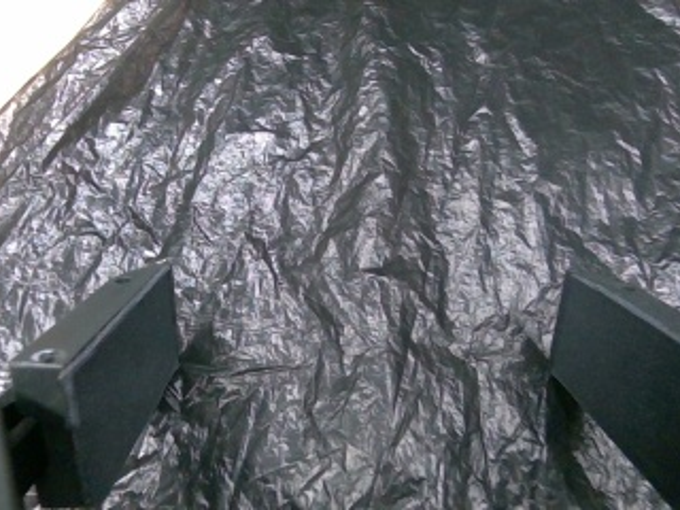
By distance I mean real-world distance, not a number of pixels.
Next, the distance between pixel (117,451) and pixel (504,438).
approximately 2.8 in

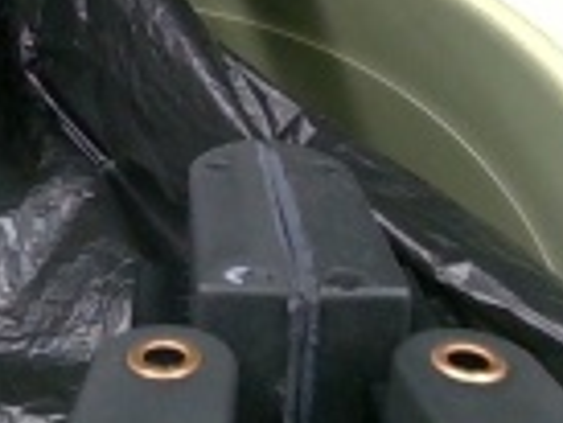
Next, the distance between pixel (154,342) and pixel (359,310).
approximately 0.7 in

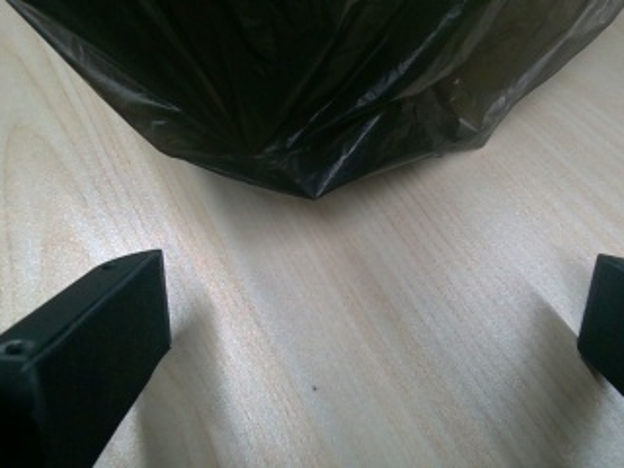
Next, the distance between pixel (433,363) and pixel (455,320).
approximately 0.5 in

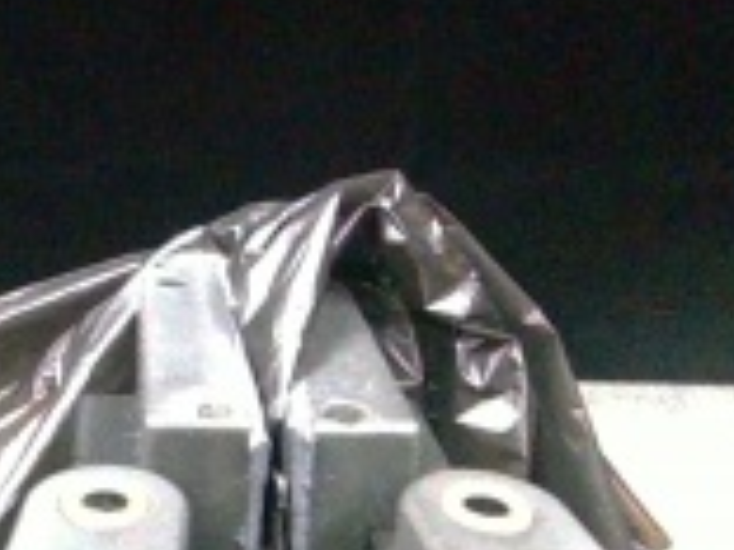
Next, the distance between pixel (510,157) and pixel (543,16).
approximately 6.0 in

